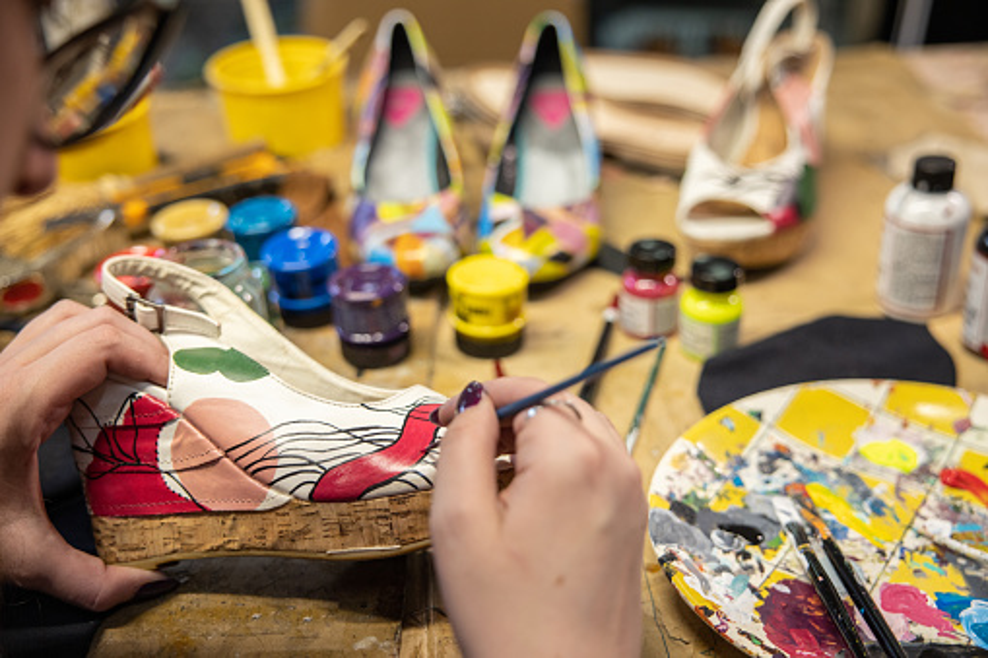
The paint jar @ (922, 243) from the strappy heeled sandal @ (247, 443), distance, in mm? A rough figure will do. Number only. 489
the paint jar @ (922, 243), width
Report lengths in mm. A rough figure will do. Number only. 56
How long is the paint jar @ (922, 243) physically, in mm? A rough figure will do. Number only. 115
I want to know how far the black fabric cloth @ (827, 358) is from the paintbrush @ (575, 379). Report lengths in mm. A rough figure will do. Number only. 305
What's the yellow plastic bucket @ (286, 103)'s width, in mm? A rough figure will do. Number only. 121
